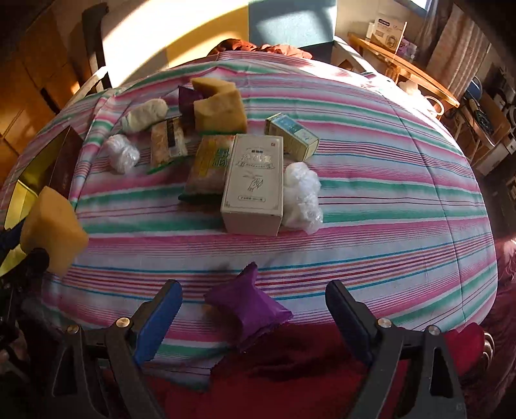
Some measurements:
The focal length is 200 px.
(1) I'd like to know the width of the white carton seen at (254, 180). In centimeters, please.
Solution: 5.1cm.
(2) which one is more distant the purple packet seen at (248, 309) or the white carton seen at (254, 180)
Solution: The white carton.
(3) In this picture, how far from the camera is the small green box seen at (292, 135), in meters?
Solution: 0.223m.
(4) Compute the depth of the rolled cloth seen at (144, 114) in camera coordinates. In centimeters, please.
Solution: 22.9cm.
